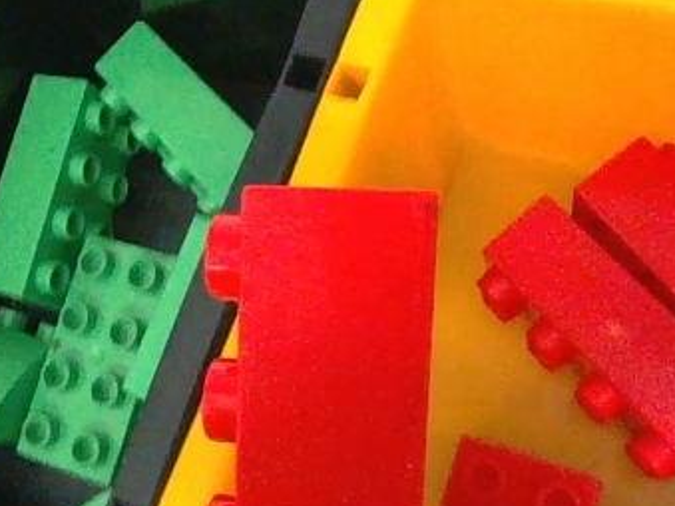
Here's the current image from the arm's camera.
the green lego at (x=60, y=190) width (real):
3.2 cm
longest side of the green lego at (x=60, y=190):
6.4 cm
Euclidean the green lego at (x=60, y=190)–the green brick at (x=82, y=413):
6.2 cm
